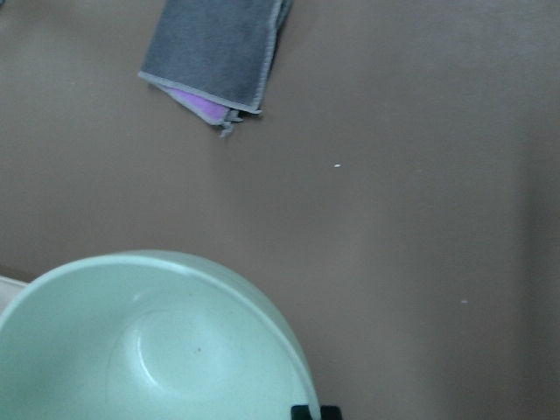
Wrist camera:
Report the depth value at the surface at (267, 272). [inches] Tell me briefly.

That's 13.3 in.

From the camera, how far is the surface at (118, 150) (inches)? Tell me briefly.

Approximately 15.7 in.

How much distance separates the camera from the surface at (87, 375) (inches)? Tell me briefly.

7.5 in, roughly.

